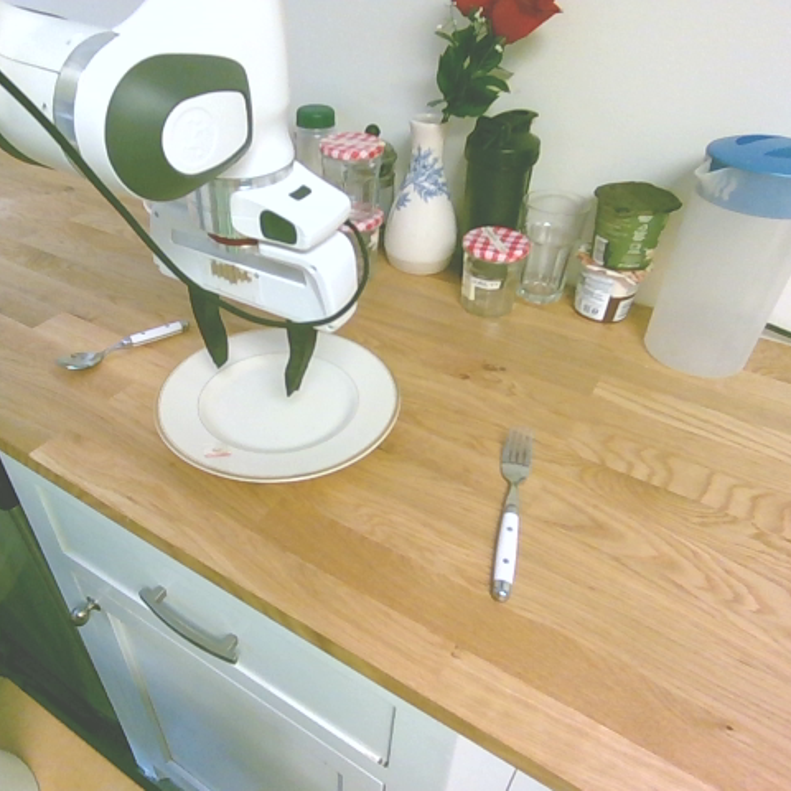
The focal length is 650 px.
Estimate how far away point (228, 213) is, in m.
0.48
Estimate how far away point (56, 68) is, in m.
0.37
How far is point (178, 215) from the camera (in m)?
0.54
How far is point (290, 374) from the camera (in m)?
0.59
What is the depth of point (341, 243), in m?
0.50
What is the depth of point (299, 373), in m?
0.59
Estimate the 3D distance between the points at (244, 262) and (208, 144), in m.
0.15
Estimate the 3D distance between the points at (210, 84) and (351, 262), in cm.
17.6
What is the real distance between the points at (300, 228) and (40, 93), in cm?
17.8
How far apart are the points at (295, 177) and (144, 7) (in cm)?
15.2
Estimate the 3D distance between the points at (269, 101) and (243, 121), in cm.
4.4
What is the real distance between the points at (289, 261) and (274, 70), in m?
0.13
